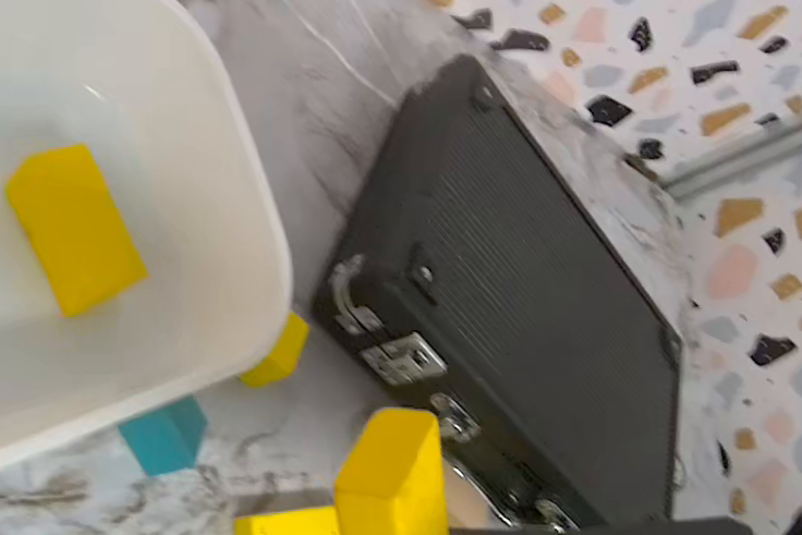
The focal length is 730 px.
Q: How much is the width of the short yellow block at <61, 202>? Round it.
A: About 4 centimetres.
